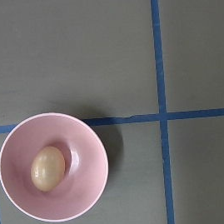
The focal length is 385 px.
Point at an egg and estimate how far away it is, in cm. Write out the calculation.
Pixel: (47, 168)
Edge pixels: (32, 184), (63, 153)
Apparent size = √((63 − 32)² + (184 − 153)²) = 44 px
Actual size ≈ 5.4 cm
Depth = focal length × actual size / apparent size = 385 × 5.4 / 44 = 47.2 cm
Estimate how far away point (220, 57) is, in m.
0.51
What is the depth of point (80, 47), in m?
0.51
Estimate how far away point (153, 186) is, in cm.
52.5
